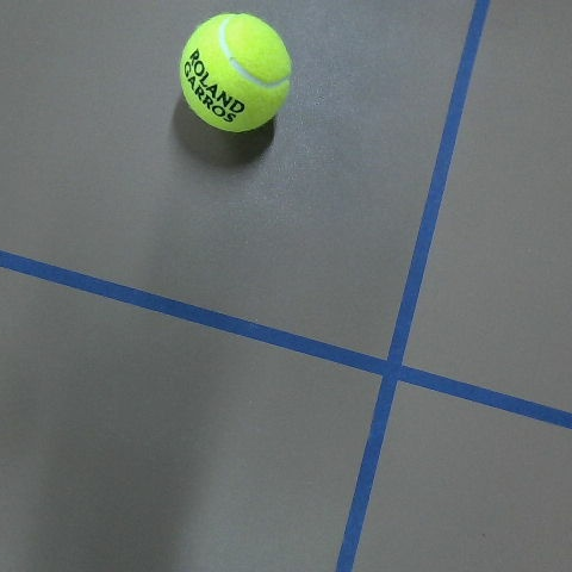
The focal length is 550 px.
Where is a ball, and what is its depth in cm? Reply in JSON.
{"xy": [236, 68], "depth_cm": 31.2}
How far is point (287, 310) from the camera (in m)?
0.359
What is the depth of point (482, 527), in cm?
35.1
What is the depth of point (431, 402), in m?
0.358
